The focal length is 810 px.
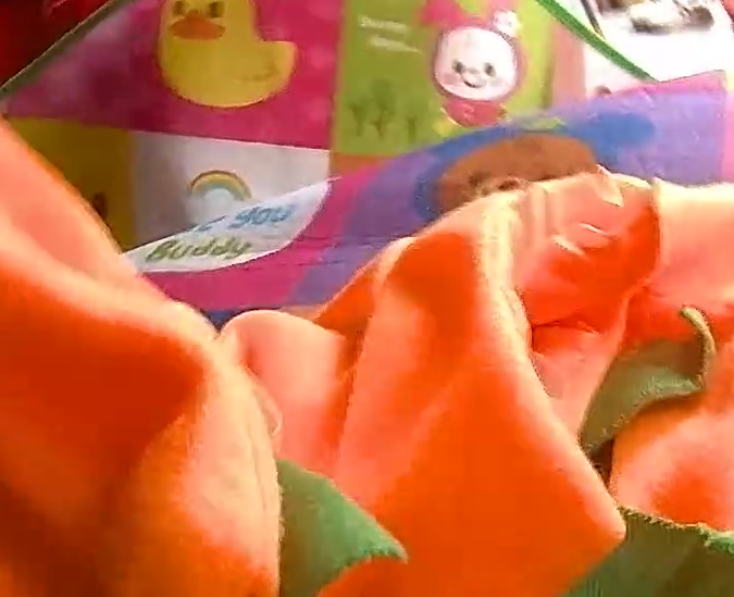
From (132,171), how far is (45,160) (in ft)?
0.429

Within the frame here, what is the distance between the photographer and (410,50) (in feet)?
2.251

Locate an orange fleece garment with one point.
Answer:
[490,412]

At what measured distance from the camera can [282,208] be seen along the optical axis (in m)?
0.477

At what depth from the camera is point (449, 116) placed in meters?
0.708

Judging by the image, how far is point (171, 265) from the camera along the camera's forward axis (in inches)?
18.36

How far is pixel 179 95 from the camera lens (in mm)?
691

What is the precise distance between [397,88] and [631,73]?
0.219 m

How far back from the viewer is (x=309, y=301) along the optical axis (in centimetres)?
37.9

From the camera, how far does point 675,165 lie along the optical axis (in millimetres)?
360

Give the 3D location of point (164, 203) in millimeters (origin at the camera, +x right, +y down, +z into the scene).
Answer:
(-182, -89, 728)

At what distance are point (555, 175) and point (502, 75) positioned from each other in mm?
343

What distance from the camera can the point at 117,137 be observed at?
0.736 m

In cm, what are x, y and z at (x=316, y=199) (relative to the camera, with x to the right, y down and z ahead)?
(-2.8, -5.7, 46.7)

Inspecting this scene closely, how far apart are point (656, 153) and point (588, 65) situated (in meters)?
0.363
